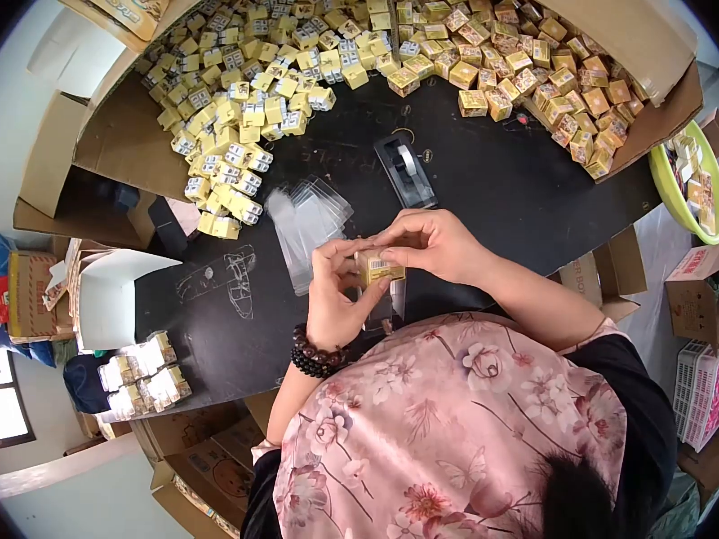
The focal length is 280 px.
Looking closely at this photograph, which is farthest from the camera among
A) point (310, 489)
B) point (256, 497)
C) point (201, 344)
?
point (201, 344)

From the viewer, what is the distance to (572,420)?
0.131 meters

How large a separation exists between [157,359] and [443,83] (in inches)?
37.27

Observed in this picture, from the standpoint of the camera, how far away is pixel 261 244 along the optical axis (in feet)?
1.765

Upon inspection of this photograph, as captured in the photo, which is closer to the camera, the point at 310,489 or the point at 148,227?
the point at 310,489

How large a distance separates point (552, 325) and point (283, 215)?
0.488m

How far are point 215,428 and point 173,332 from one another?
0.774 metres

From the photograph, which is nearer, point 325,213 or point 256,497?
point 256,497

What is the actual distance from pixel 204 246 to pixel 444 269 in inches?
21.86

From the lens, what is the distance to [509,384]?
0.615ft

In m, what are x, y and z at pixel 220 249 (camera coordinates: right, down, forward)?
(-0.313, -0.046, 0.565)

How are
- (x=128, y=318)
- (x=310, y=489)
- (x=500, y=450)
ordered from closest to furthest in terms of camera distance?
(x=500, y=450) → (x=310, y=489) → (x=128, y=318)

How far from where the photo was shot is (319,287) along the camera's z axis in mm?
293

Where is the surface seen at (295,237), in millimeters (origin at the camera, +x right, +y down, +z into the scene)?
(-121, -61, 508)

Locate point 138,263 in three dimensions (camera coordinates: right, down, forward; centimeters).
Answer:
(-67.4, -2.3, 64.3)

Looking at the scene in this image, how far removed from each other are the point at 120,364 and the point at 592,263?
151.6 cm

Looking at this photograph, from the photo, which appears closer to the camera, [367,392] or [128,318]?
[367,392]

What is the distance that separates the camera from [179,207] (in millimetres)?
553

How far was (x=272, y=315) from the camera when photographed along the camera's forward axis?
519mm

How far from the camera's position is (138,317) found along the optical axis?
641mm

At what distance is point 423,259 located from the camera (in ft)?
0.925

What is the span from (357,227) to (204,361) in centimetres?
48.1

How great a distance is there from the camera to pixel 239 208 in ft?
1.644
